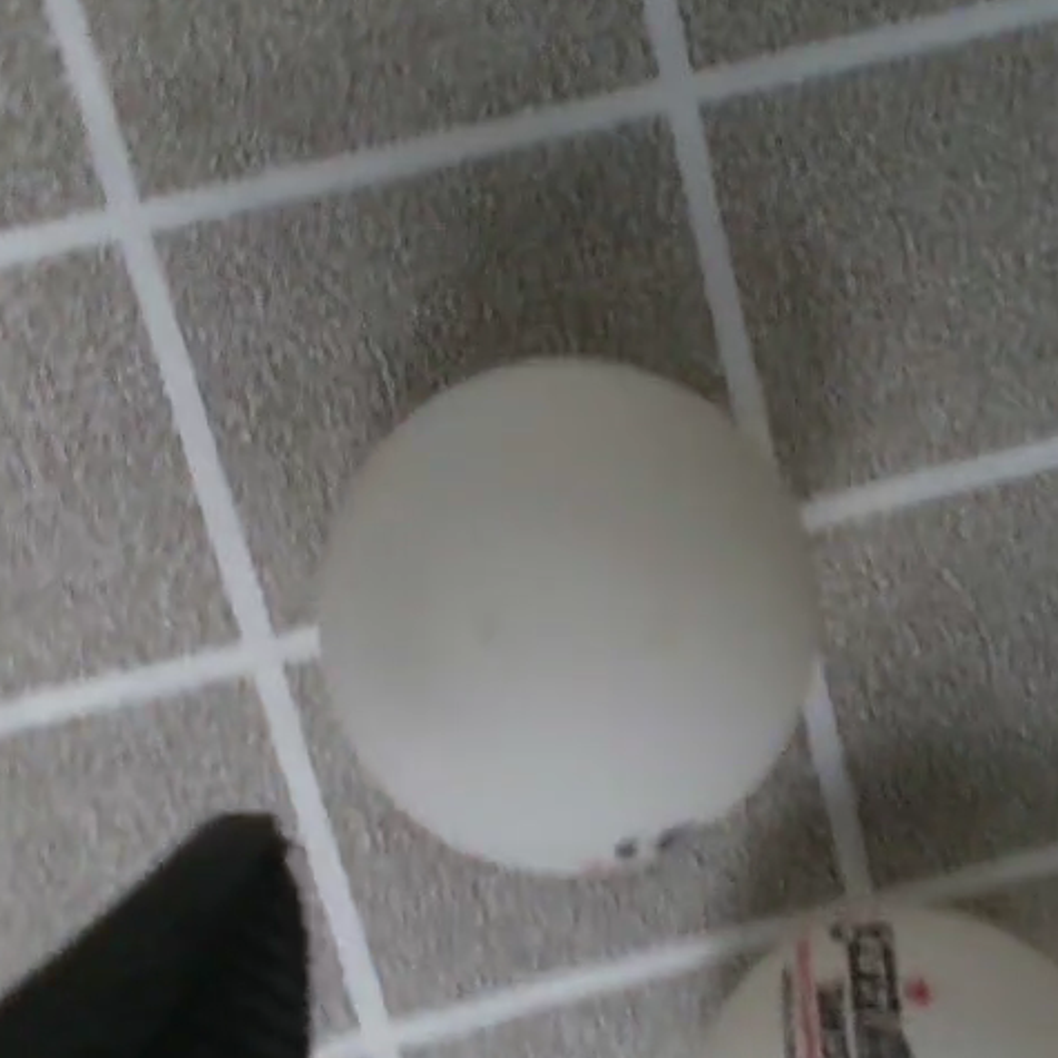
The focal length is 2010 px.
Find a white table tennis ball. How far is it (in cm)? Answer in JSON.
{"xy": [571, 627], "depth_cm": 14.6}
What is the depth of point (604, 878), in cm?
18.8
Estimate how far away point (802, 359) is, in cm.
17.8
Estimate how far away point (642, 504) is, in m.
0.149
